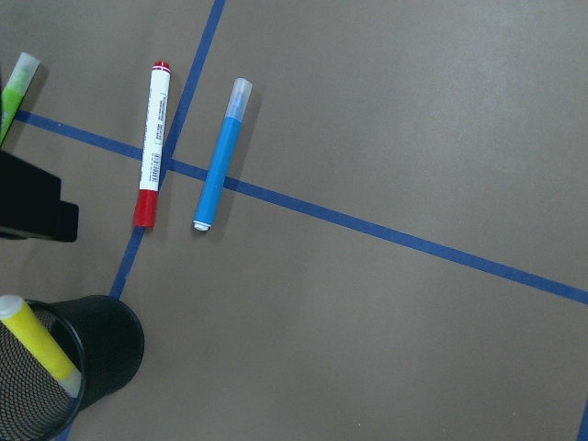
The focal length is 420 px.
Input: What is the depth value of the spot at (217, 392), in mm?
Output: 347 mm
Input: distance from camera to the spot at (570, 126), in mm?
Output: 355 mm
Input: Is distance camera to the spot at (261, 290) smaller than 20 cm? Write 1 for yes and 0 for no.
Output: 0
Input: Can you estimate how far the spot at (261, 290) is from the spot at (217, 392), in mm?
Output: 90 mm
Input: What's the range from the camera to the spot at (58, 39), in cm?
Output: 38.9 cm
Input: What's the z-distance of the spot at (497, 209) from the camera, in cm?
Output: 35.1 cm
